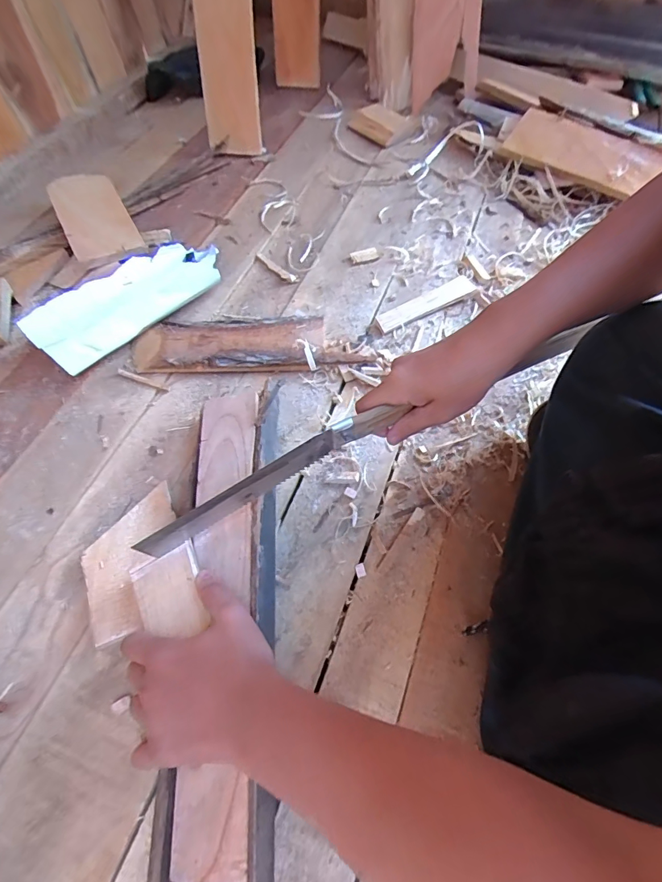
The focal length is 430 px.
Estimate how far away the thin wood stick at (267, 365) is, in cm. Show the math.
Edge pixels: (134, 368), (372, 360)
Physical span ≈ 30.1 cm
Span in pixels = √((372 − 134)² + (368 − 360)²) = 238 px
Distance = focal length × physical span ÷ span in pixels = 430 × 30.1 ÷ 238 = 54.4 cm
